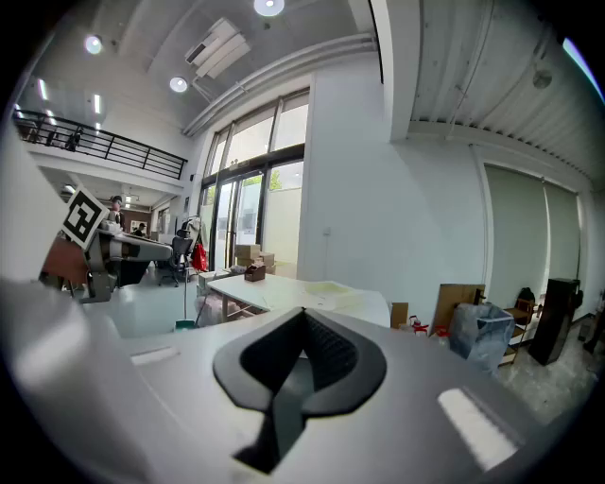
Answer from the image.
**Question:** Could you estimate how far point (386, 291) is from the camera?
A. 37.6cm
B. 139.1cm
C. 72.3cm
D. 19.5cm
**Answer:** B

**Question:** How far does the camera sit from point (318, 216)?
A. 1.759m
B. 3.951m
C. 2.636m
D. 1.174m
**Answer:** A

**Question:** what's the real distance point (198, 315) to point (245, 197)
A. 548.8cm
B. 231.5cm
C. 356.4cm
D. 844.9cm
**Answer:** B

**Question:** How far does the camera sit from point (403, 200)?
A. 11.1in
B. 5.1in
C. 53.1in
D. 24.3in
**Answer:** C

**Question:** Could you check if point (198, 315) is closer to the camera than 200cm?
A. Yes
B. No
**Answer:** A

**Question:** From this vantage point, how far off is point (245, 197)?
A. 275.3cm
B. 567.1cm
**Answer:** A

